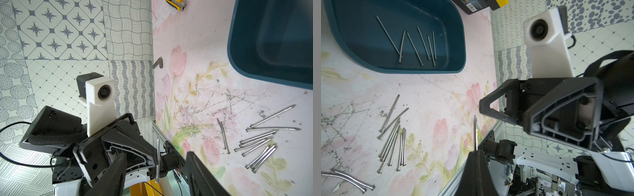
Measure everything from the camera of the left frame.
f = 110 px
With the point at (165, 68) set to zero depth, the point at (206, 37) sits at -236 millimeters.
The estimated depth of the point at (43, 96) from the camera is 528 millimeters.
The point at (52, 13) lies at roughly 489 millimeters from the camera.
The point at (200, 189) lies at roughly 63 millimeters from the camera.
